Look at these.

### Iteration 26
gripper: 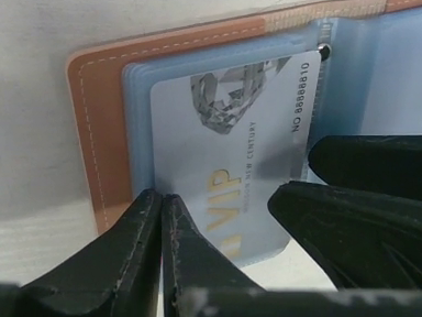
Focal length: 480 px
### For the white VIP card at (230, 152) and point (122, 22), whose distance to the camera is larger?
the white VIP card at (230, 152)

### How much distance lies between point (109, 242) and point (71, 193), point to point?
2.3 inches

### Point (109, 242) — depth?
3.9 inches


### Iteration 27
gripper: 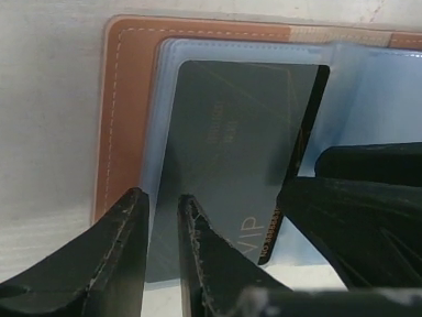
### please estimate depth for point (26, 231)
6.1 inches

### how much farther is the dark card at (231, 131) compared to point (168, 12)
0.9 inches

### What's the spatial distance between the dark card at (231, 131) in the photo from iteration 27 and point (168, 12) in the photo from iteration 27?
1.8 inches


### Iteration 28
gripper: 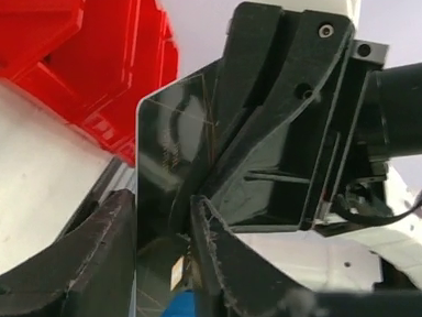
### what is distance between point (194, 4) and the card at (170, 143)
24.0 inches

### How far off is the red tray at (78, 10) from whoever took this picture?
12.6 inches

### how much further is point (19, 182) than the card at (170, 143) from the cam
9.1 inches


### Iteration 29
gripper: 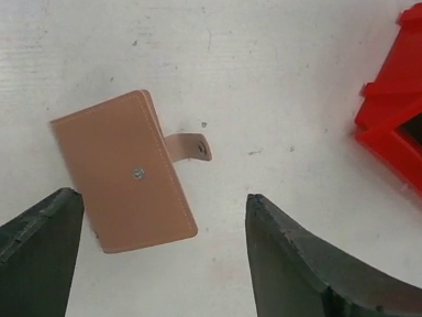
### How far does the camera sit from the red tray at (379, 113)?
17.8 inches

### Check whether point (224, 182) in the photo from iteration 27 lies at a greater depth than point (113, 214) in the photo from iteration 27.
yes

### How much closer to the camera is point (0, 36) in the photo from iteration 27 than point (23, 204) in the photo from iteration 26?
0.9 inches

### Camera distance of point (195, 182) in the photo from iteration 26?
6.2 inches

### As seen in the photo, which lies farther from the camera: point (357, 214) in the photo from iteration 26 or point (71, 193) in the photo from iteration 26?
point (71, 193) in the photo from iteration 26

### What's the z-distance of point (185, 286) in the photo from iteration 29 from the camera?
15.6 inches

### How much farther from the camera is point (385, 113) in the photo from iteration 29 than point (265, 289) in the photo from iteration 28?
14.5 inches

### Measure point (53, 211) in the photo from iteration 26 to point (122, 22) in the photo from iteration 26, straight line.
2.6 inches

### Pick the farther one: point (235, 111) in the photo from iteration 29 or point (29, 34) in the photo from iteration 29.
point (235, 111) in the photo from iteration 29

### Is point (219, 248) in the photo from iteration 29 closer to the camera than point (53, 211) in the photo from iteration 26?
no

